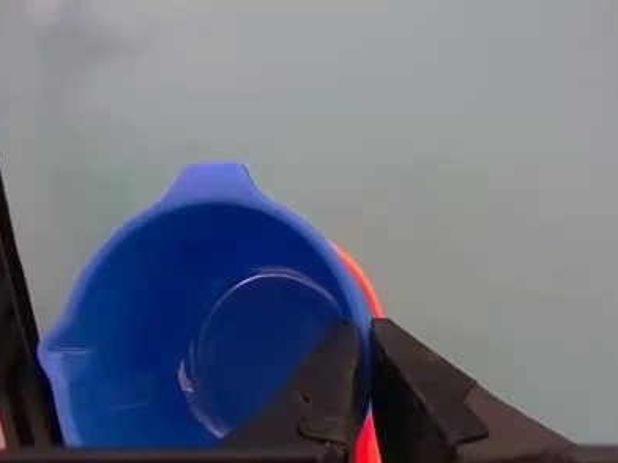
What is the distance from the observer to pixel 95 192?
9.77 inches

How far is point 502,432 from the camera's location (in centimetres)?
5.9

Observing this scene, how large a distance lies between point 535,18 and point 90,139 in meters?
0.224

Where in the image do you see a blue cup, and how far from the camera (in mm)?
(202,340), 142 mm

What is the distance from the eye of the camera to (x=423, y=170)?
9.50 inches

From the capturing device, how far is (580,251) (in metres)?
0.232

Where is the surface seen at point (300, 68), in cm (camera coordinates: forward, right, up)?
(25.1, -0.4, 7.9)

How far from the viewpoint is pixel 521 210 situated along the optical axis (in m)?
0.236

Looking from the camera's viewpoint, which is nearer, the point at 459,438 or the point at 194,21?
the point at 459,438

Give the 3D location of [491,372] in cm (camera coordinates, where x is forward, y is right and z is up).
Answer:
(22.8, 8.3, -6.4)

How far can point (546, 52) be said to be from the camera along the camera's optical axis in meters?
0.245

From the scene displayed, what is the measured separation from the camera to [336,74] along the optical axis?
0.819ft

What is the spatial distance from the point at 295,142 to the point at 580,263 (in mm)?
144

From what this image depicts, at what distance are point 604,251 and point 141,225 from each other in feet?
0.685

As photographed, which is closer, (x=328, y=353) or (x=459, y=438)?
(x=459, y=438)

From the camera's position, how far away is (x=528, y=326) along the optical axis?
23.0 centimetres

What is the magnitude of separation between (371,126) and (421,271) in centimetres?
7.3

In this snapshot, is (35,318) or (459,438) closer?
(459,438)
